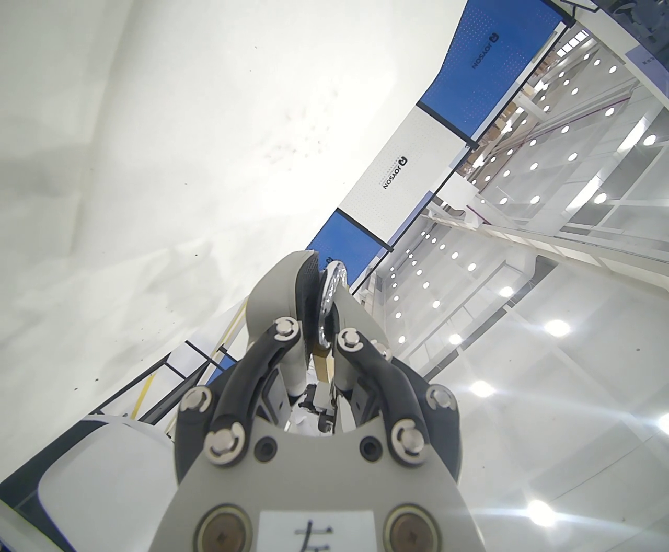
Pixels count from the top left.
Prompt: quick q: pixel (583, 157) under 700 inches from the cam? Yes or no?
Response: yes

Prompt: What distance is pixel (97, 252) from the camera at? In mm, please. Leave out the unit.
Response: 113

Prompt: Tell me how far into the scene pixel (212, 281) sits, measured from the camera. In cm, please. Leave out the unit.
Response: 27.5

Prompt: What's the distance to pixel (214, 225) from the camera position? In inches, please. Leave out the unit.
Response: 7.4

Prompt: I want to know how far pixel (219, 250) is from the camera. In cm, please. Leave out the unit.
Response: 23.1

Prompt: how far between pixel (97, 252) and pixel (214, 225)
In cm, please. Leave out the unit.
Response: 8.3

